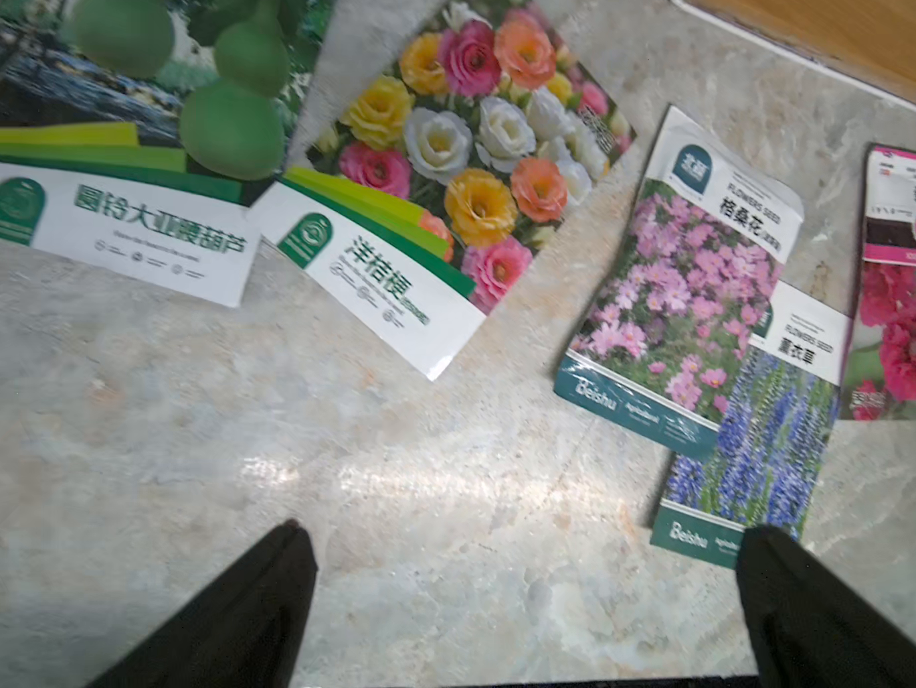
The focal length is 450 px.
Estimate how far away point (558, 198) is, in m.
0.248
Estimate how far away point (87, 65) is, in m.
0.195
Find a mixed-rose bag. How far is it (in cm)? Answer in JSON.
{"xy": [468, 162], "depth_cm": 23.6}
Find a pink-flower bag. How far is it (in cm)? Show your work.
Position in the image: (677, 281)
Edges: (627, 428), (741, 160)
Size in pixels = √((741 - 627)² + (428 - 160)²) = 291 px
True size ≈ 16.6 cm
Distance = focal length · true size / size in pixels = 450 · 16.6 / 291 = 25.7 cm
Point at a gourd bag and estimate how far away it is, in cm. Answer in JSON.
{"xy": [120, 64], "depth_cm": 19.8}
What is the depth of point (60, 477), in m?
0.205
